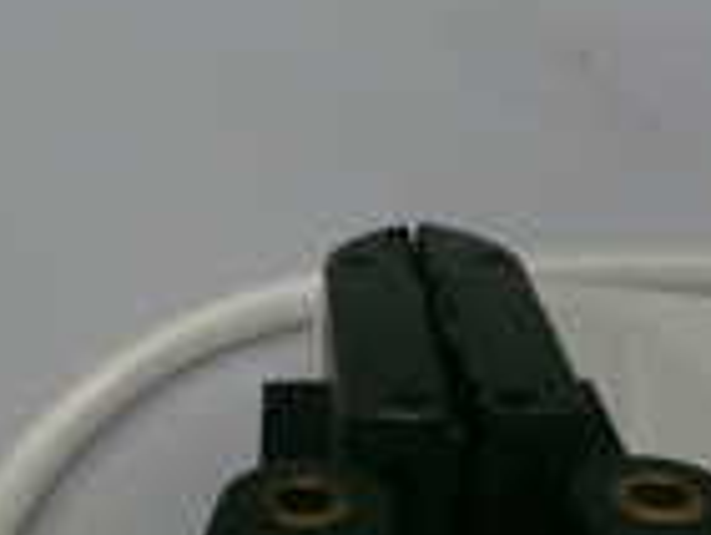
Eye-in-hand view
What's the distance from my viewpoint to the spot at pixel [259, 12]? A rough figure will do. Tell me briefly.
From where the picture was taken, the spot at pixel [259, 12] is about 19 cm away.
Camera distance of the spot at pixel [622, 254]? A rough figure will do. Tell me briefly.
The spot at pixel [622, 254] is at a depth of 15 cm.
Say the depth of the spot at pixel [410, 189]. A rough figure will do. Tell me briefly.
The spot at pixel [410, 189] is at a depth of 17 cm.
So how far away from us is the spot at pixel [103, 264] in this picture? A rough figure will do. Tell me briefly.
The spot at pixel [103, 264] has a depth from the camera of 16 cm.
